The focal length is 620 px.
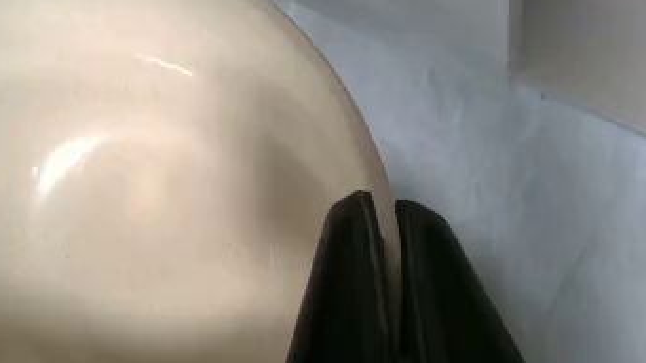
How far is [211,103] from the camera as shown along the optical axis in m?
0.170

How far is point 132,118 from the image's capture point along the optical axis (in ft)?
0.592

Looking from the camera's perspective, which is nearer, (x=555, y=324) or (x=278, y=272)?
(x=278, y=272)

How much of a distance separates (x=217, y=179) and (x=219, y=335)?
0.045 meters

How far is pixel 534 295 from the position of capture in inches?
23.63

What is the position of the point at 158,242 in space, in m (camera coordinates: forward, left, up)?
(0.184, 0.048, -0.018)

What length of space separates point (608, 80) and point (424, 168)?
0.645 feet

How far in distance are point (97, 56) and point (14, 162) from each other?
4.3cm

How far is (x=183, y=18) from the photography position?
155mm

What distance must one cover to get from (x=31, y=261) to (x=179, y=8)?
9.0cm

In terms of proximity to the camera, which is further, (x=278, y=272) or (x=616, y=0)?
(x=616, y=0)

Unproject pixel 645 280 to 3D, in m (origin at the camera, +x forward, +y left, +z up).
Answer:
(0.574, -0.305, -0.093)

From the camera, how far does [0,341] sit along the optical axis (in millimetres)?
182

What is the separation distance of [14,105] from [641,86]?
469 mm

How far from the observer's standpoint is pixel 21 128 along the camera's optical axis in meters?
0.182

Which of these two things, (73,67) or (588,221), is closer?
(73,67)

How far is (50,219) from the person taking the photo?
0.188 metres

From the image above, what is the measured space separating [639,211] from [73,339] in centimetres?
54.6

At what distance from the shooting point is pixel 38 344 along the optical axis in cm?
18.4

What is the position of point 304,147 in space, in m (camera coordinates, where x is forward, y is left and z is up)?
(0.156, 0.004, 0.008)

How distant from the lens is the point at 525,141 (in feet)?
2.017
